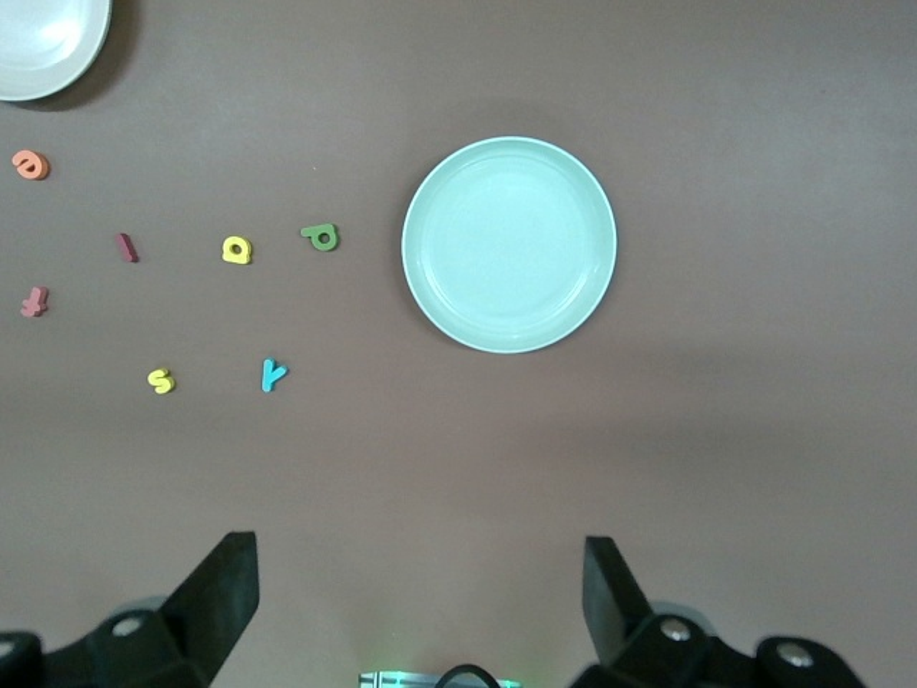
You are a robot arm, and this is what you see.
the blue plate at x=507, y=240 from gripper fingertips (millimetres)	407
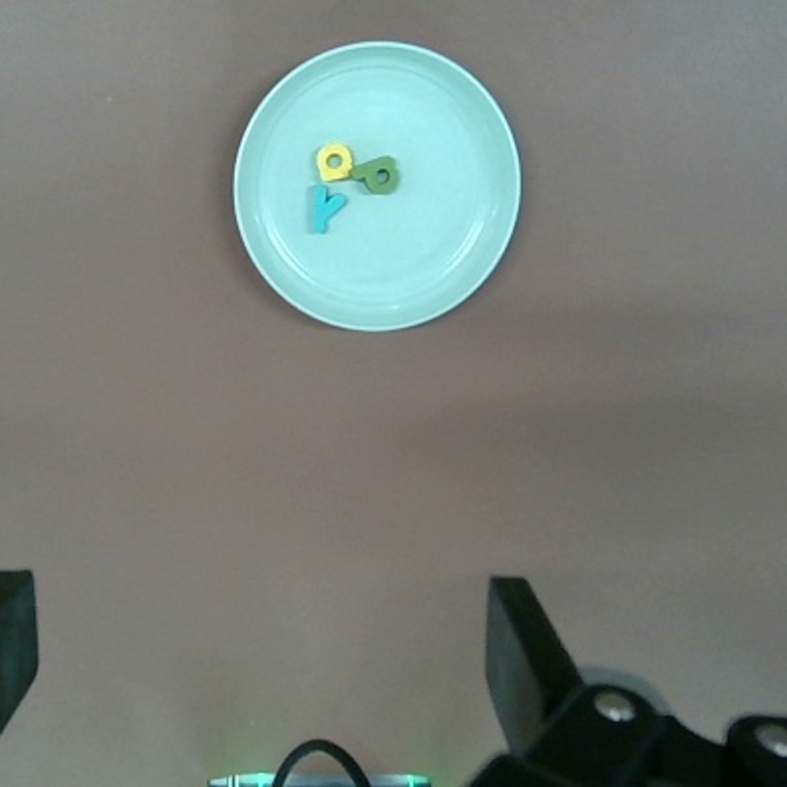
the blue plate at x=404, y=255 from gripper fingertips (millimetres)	420
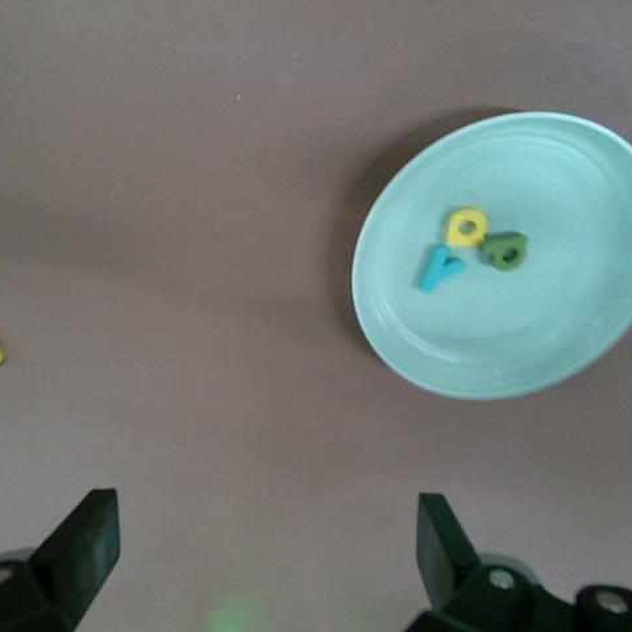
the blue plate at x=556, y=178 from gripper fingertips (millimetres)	272
